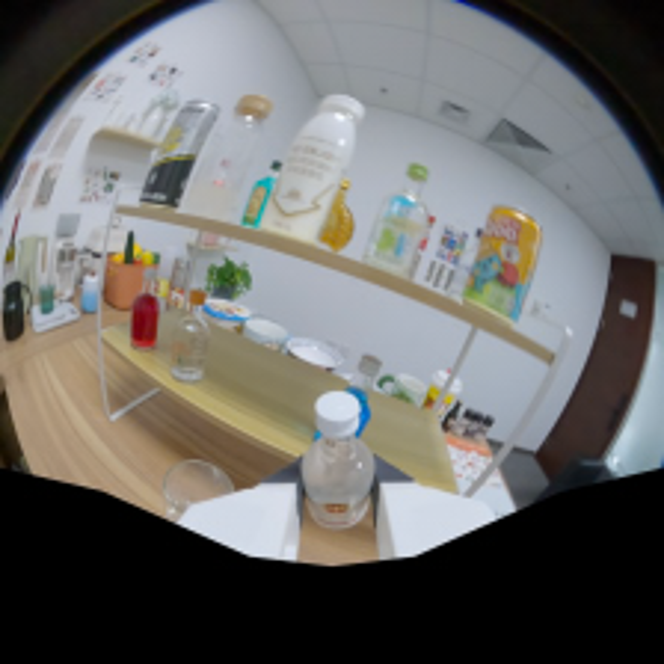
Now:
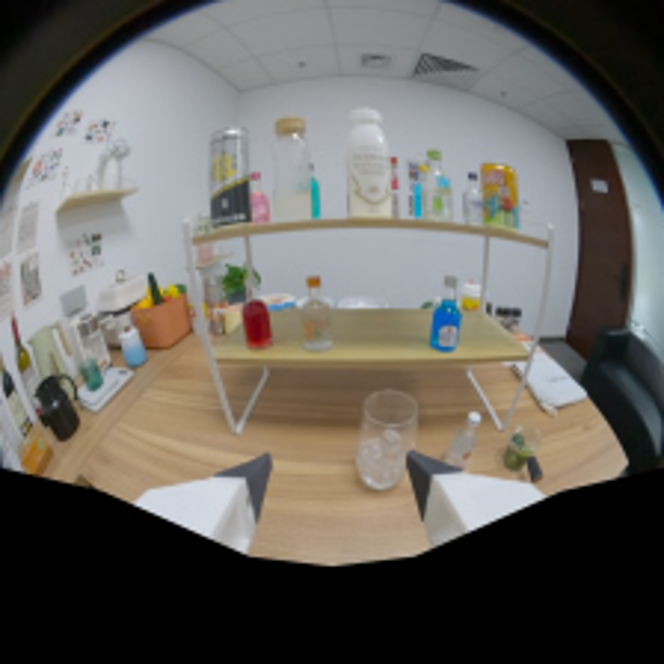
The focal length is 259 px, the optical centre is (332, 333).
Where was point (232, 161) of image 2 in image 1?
[180, 135]
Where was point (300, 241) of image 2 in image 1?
[309, 265]
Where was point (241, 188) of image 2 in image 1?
[175, 166]
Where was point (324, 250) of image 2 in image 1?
[328, 283]
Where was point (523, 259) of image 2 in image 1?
[522, 363]
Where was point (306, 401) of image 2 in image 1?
[190, 426]
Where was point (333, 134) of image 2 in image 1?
[383, 173]
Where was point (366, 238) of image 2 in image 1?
[373, 287]
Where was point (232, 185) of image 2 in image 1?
[165, 160]
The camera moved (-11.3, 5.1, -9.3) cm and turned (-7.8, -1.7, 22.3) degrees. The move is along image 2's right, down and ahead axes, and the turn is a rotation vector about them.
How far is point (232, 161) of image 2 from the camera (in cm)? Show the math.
Match in image 1: (180, 135)
Lens distortion: too large to triangulate
Depth: about 24.9 cm
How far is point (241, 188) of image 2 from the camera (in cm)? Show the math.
Match in image 1: (175, 166)
Lens distortion: too large to triangulate
Depth: about 27.1 cm
